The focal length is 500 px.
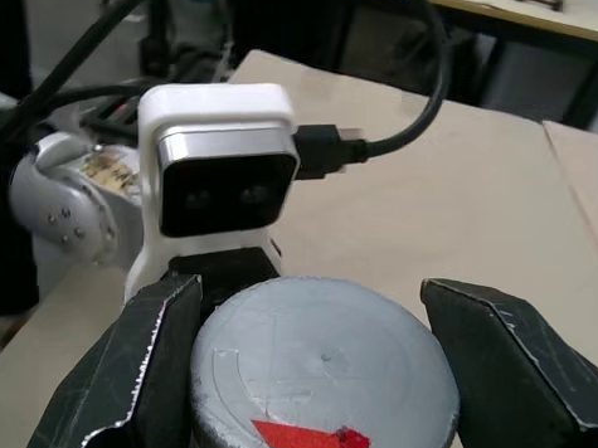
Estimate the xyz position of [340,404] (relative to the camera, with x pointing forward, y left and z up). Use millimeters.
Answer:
(76, -6, -28)

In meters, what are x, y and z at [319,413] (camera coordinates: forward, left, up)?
(0.074, -0.003, -0.029)

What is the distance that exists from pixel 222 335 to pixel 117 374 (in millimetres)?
25

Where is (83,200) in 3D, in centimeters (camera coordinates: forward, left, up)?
(23.8, 10.5, 1.2)

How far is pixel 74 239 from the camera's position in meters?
0.25

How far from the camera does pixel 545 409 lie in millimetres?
63

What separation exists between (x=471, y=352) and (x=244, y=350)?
3.7cm

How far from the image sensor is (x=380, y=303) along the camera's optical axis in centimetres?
9.5

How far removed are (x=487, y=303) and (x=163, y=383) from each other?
2.01 inches

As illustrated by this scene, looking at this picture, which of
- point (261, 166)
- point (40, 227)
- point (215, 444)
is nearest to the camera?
point (215, 444)

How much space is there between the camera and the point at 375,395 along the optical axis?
78mm

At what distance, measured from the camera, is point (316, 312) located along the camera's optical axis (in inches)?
3.57

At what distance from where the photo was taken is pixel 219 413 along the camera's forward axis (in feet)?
0.24

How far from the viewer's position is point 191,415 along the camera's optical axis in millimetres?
77

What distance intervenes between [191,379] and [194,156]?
74 millimetres

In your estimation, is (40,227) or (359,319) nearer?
(359,319)

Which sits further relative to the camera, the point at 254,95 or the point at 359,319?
the point at 254,95

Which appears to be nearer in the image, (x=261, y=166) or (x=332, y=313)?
(x=332, y=313)

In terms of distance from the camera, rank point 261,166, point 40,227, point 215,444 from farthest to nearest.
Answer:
point 40,227
point 261,166
point 215,444

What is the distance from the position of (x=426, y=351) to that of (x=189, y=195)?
0.290ft

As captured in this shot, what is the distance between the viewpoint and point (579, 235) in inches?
17.49

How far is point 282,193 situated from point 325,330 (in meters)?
0.08

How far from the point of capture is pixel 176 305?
0.08 m
